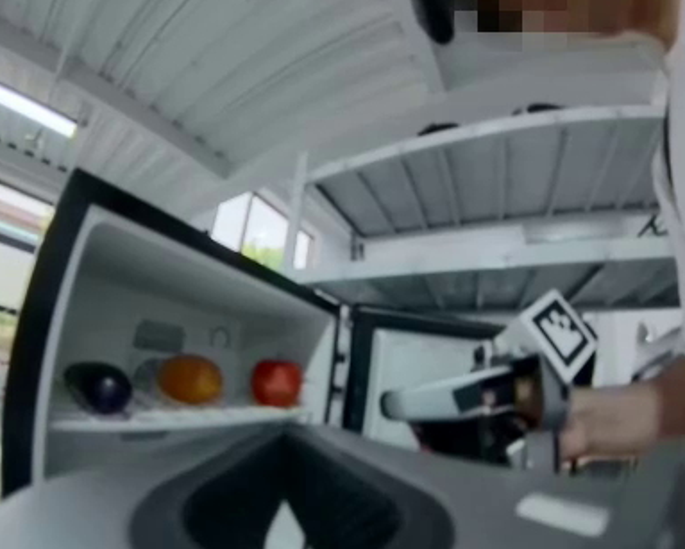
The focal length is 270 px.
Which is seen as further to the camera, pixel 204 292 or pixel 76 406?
pixel 204 292

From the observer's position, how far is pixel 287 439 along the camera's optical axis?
0.095 metres

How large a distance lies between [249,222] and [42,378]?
14.743 ft

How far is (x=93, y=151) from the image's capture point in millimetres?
1899

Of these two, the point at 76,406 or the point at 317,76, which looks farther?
the point at 317,76

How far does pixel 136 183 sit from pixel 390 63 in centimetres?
290.2

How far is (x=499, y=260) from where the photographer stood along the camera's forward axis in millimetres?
643

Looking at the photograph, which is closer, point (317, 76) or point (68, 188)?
point (68, 188)

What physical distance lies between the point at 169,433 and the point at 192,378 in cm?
19.8

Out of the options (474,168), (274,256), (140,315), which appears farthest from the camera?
(274,256)

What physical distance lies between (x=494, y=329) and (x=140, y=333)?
61.6cm

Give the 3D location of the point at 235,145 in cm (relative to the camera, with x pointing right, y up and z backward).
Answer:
(-91.1, 117.5, -216.1)

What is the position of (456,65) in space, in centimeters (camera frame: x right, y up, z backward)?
(75.3, 126.5, -143.7)

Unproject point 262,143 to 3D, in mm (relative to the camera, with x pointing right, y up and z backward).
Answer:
(-662, 1159, -2170)

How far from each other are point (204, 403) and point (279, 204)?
4.508 meters

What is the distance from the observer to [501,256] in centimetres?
64.4

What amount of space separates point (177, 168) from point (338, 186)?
219.2 cm

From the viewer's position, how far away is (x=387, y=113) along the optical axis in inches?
64.69

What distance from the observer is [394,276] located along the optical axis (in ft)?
2.496

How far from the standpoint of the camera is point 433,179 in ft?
3.421

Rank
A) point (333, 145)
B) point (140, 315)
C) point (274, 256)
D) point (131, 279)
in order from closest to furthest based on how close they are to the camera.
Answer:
point (131, 279), point (140, 315), point (333, 145), point (274, 256)

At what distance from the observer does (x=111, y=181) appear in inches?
94.89

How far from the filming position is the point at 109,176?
2.303m
